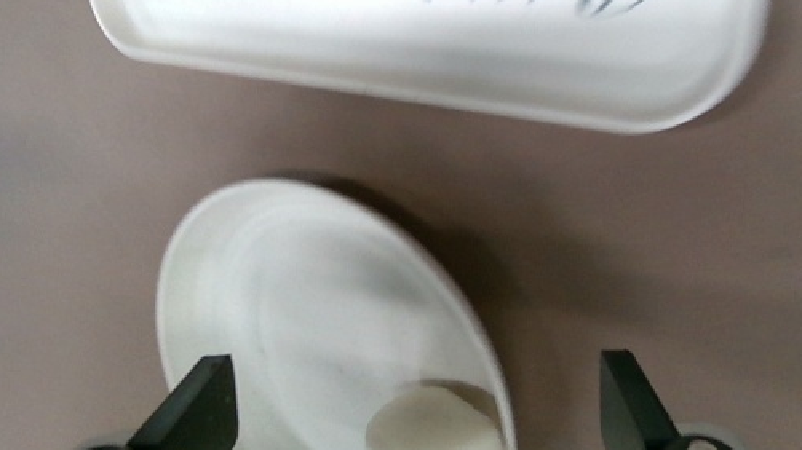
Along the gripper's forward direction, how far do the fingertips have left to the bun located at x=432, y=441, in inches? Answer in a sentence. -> Ignoring sideways offset, the bun located at x=432, y=441 is ahead of the fingertips along the approach axis by 3 in.
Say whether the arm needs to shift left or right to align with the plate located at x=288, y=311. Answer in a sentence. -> Aligning the TCP with the plate located at x=288, y=311 requires a shift to the left.
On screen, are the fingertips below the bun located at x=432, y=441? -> No.
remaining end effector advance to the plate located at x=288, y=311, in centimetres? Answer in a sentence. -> The forward offset of the plate located at x=288, y=311 from the gripper's fingertips along the approach axis is 13 cm.
